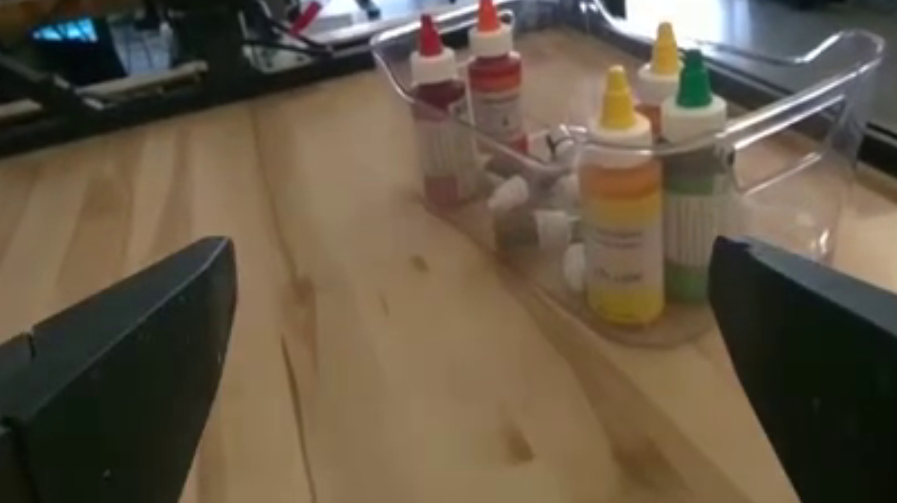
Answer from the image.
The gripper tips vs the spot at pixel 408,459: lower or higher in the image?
higher

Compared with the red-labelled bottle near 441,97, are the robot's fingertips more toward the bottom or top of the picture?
bottom

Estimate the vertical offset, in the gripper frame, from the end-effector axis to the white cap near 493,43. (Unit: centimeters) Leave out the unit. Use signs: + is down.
4

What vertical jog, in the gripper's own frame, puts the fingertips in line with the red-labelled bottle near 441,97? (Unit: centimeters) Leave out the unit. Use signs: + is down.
7

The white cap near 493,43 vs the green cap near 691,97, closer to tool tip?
green cap

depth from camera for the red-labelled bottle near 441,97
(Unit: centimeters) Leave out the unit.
45

